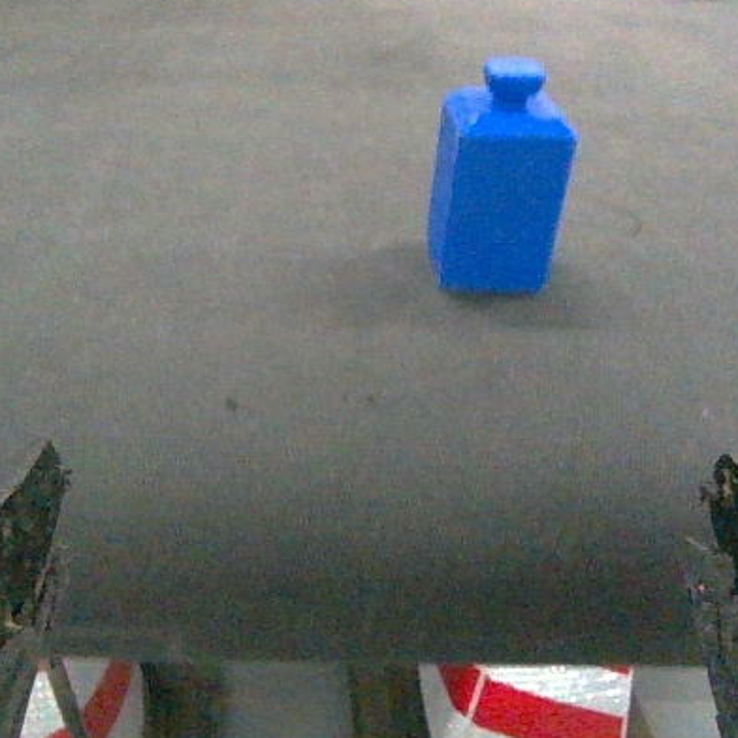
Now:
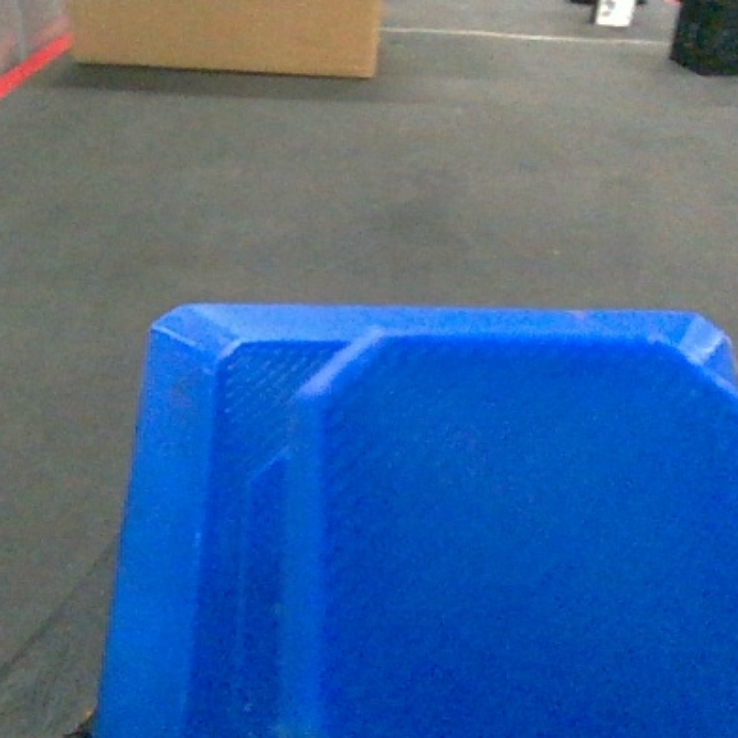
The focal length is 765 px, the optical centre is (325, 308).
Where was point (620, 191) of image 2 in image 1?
[607, 46]
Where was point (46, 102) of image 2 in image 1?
out of view
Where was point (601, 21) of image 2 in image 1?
out of view
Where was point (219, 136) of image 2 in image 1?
[186, 7]
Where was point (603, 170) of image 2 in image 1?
[588, 34]
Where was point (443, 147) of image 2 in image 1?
[422, 17]
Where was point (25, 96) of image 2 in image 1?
out of view
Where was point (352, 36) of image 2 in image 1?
out of view
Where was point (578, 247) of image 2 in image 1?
[567, 76]
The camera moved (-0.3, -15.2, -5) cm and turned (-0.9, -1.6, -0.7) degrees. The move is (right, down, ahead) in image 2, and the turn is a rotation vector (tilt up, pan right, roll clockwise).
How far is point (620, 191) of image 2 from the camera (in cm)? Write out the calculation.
Same point in image 1: (607, 46)
Lens distortion: small
Without the rotation = (607, 46) rotated by (0.9, 1.6, 0.7) degrees = (636, 33)
Disparity in y = 33 - 191 = -158 px
Pixels from centre = 33 - 308 = -275 px
Depth = (focal length * move down - pixels from centre * move ahead) / disparity = (765 * (-15.2) - (-275) * (-5)) / (-158) = (-11628 - 1375) / (-158) = -13003 / (-158) = 82.3 cm
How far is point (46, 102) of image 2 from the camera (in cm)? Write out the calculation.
Same point in image 1: out of view, so can't triangulate
Depth by eye: about 100.6 cm
